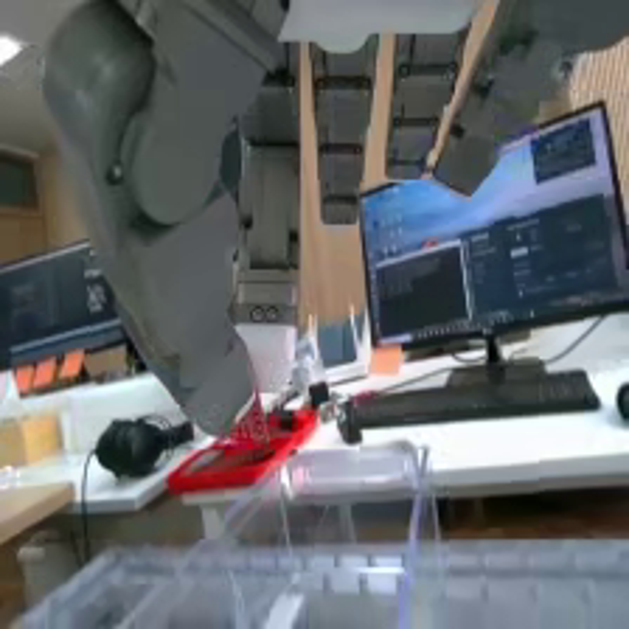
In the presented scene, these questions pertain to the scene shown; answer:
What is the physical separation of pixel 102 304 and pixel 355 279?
5.447 ft

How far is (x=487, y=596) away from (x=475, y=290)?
72.0 cm

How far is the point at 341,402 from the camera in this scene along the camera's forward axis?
957mm

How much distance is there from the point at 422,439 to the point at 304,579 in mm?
437

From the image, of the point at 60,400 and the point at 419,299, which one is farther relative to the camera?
the point at 60,400

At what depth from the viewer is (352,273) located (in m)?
2.711

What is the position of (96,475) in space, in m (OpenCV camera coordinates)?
(-0.516, 0.285, 0.888)

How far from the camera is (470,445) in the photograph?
0.578m

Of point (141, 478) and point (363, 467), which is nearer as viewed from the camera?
point (363, 467)

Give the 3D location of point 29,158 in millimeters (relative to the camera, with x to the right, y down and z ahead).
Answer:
(-2471, -997, 3260)

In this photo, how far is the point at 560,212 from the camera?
79.2 centimetres

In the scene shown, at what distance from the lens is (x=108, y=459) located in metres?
0.788

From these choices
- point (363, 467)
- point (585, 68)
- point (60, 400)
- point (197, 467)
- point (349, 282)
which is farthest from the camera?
point (349, 282)

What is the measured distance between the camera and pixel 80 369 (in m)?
1.484

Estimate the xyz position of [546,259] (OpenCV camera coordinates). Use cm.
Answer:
(47.6, -8.5, 80.0)

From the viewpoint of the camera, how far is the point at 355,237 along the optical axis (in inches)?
106.18

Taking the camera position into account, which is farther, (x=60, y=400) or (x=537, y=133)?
(x=60, y=400)

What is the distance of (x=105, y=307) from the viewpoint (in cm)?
144.8

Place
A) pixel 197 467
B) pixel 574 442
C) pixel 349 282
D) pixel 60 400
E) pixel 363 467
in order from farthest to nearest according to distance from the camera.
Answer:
pixel 349 282
pixel 60 400
pixel 197 467
pixel 574 442
pixel 363 467

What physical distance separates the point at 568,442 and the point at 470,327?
1.203 ft

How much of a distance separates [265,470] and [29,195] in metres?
3.667

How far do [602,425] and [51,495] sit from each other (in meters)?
0.928

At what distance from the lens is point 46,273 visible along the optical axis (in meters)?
1.525
